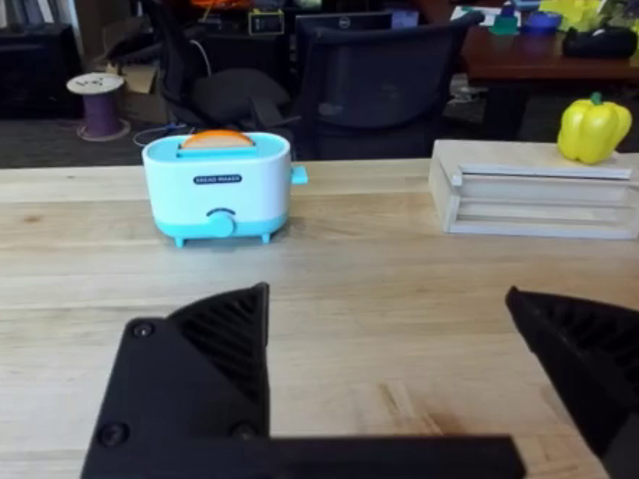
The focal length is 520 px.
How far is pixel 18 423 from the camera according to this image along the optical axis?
0.317 metres

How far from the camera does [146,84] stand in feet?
8.902

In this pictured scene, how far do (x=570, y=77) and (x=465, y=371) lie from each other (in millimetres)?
1391

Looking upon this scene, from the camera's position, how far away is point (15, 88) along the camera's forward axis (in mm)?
2753

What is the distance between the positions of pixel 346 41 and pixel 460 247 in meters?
0.976

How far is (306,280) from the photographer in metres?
0.437

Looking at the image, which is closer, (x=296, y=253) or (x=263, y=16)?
(x=296, y=253)

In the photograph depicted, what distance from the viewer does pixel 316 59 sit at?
1.350m

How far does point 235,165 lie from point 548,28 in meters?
1.640

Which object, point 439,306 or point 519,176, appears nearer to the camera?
point 439,306

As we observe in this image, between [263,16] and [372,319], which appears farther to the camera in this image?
[263,16]

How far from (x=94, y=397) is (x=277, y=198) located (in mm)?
239

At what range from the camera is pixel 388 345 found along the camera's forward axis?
1.262 ft

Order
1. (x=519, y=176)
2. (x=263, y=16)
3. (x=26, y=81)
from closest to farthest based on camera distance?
(x=519, y=176) → (x=263, y=16) → (x=26, y=81)

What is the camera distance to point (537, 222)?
511mm

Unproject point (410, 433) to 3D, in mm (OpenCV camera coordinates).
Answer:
(56, 120, 330)

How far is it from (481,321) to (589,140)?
0.241 m

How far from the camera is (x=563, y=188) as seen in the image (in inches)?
20.97

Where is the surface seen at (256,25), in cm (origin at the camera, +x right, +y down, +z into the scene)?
(-29.5, -98.7, 242.9)

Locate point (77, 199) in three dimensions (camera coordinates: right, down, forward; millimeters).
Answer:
(-252, -41, 527)

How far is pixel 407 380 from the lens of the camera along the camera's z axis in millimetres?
362

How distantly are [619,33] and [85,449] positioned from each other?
1723mm

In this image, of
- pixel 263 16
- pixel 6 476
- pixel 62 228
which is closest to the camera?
pixel 6 476
